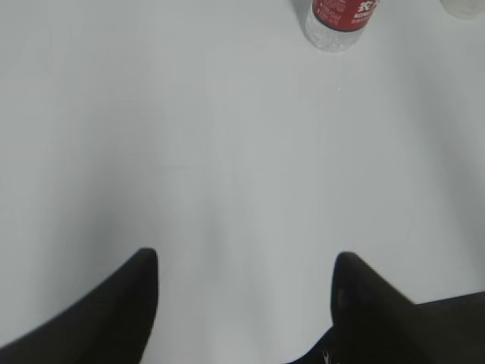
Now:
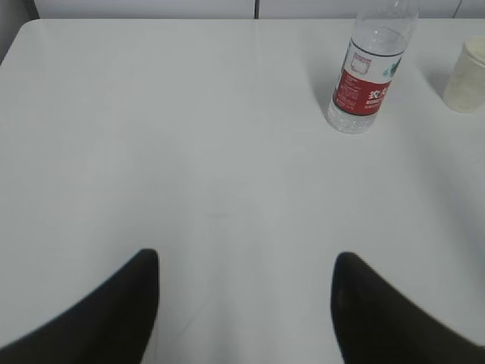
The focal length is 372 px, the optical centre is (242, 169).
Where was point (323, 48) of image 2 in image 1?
out of view
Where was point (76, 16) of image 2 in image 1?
out of view
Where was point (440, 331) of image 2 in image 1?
on the gripper
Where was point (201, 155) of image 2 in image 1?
[153, 87]
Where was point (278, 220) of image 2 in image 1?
[247, 170]
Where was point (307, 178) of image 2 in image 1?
[280, 115]
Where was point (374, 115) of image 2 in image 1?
[362, 29]
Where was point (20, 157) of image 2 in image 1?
out of view
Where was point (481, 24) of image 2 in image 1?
out of view
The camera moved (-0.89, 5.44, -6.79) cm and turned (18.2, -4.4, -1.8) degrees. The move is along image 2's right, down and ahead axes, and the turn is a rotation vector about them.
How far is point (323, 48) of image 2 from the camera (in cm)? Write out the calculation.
Match in image 1: out of view, so can't triangulate
Estimated depth ≈ 61.0 cm
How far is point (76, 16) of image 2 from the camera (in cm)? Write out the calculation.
Match in image 1: out of view, so can't triangulate
Estimated depth ≈ 66.2 cm
